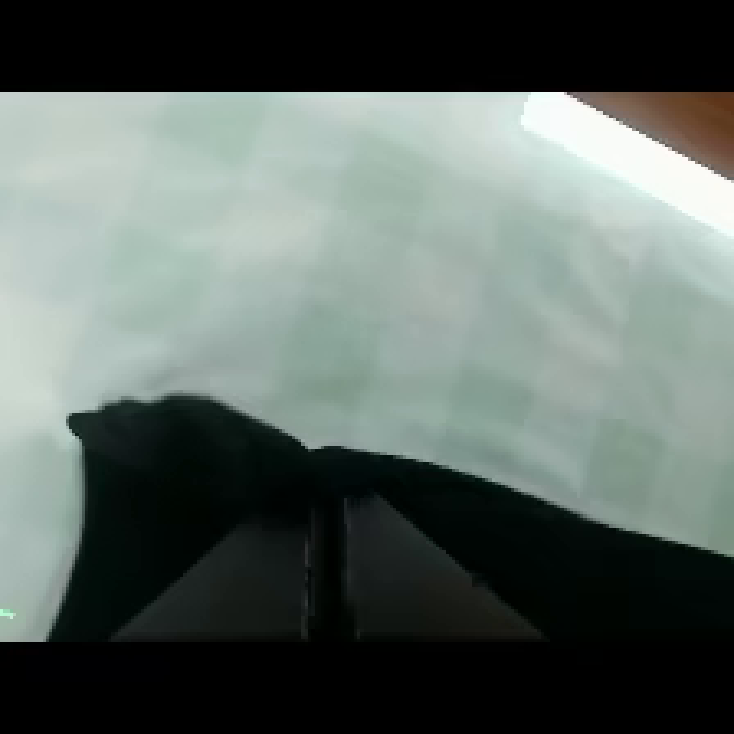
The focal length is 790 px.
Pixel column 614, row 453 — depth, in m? The depth is 0.365 m.
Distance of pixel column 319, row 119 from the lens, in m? I'd estimate 0.326 m.
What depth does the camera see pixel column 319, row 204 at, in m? Around 0.325 m.
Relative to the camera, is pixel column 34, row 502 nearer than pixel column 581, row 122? Yes.
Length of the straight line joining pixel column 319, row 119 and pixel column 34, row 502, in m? ~0.188 m
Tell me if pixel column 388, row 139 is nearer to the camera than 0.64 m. Yes.
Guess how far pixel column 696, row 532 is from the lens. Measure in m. 0.380 m.
